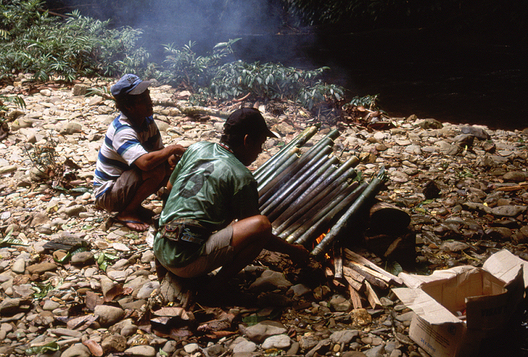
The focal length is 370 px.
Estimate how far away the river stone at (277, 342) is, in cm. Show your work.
Endpoints: (262, 343), (290, 341)
Actual size ≈ 16.1 cm
Size in pixels = sqrt((290 - 262)^2 + (343 - 341)^2) = 28 px
Depth = focal length * actual size / size in pixels = 370 * 16.1 / 28 = 212.8 cm
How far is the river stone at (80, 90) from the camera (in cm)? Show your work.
Endpoints: (72, 88), (87, 88)
Actual size ≈ 25.7 cm
Size in pixels = 87 - 72 = 15 px
Depth = focal length * actual size / size in pixels = 370 * 25.7 / 15 = 633.9 cm
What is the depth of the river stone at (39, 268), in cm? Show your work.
Endpoints: (28, 271), (56, 264)
Actual size ≈ 20.7 cm
Size in pixels = sqrt((56 - 28)^2 + (271 - 264)^2) = 29 px
Depth = focal length * actual size / size in pixels = 370 * 20.7 / 29 = 264.1 cm
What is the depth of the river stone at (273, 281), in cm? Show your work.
Endpoints: (248, 288), (292, 285)
Actual size ≈ 31.2 cm
Size in pixels = sqrt((292 - 248)^2 + (288 - 285)^2) = 44 px
Depth = focal length * actual size / size in pixels = 370 * 31.2 / 44 = 262.4 cm
